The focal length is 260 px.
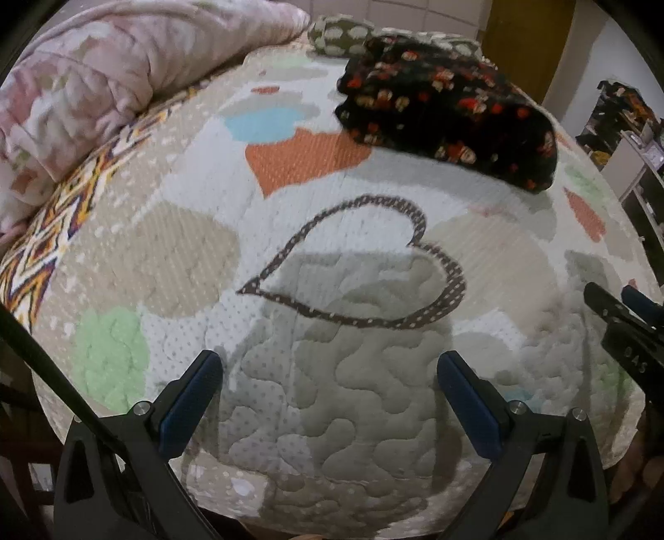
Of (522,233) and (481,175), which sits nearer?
(522,233)

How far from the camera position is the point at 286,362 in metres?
0.12

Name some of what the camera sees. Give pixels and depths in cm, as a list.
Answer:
- folded floral garment (452, 112): 15.8 cm

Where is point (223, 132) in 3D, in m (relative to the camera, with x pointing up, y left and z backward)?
(0.156, 0.113, -0.223)

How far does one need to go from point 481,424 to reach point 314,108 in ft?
1.05

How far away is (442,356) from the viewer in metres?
0.11

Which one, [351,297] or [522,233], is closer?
[351,297]

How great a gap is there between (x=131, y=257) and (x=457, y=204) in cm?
24.8

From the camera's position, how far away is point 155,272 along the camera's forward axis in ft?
0.45

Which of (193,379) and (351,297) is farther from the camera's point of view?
(351,297)

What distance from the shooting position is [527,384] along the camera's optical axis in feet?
0.36

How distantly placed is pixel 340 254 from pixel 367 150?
12.2cm

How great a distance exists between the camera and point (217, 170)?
19.0 centimetres

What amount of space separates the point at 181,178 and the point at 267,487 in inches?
9.20

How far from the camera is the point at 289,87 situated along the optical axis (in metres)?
0.29

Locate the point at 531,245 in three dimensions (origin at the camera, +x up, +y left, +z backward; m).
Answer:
(0.028, -0.167, -0.162)

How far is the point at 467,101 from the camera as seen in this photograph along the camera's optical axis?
0.499 feet

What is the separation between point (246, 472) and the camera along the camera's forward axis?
0.296ft
